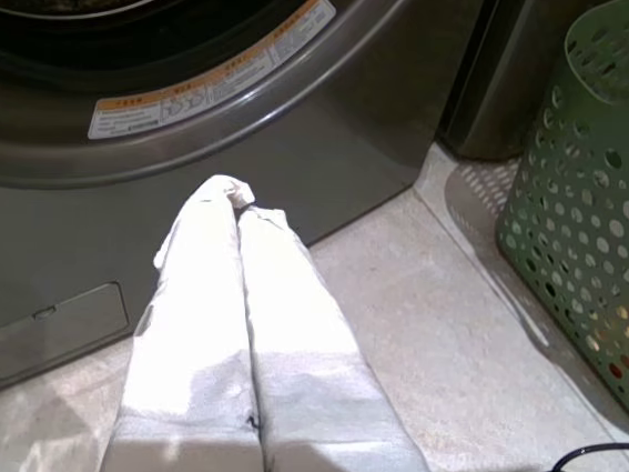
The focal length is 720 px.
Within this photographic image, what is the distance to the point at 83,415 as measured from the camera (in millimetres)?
804

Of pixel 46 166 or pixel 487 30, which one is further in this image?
pixel 487 30

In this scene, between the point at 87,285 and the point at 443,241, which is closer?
the point at 87,285

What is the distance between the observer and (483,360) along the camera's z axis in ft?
2.963

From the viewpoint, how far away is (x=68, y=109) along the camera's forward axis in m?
0.573

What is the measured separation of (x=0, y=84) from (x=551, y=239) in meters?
0.610

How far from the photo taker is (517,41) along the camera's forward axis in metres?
0.878

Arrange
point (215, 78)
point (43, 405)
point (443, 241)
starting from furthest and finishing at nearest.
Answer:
1. point (443, 241)
2. point (43, 405)
3. point (215, 78)

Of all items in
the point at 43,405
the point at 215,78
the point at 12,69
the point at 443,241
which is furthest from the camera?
the point at 443,241

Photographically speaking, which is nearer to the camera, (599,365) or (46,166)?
(46,166)

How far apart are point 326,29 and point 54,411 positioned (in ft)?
1.693

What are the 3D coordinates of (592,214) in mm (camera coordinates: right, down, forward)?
(267, -20, 782)

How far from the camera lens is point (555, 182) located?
813mm

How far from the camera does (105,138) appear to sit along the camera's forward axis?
0.610m

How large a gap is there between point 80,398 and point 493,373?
0.485 metres

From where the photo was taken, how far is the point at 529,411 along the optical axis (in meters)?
0.876

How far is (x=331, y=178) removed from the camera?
0.846 m

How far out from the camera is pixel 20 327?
0.712 m

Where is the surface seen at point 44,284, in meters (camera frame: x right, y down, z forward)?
(-0.264, 0.048, 0.676)

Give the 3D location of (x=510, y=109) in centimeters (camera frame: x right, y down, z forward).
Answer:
(24.0, -15.9, 98.7)

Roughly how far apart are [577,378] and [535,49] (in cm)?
38.2

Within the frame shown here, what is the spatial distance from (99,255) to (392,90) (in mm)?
349

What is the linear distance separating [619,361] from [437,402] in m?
0.192
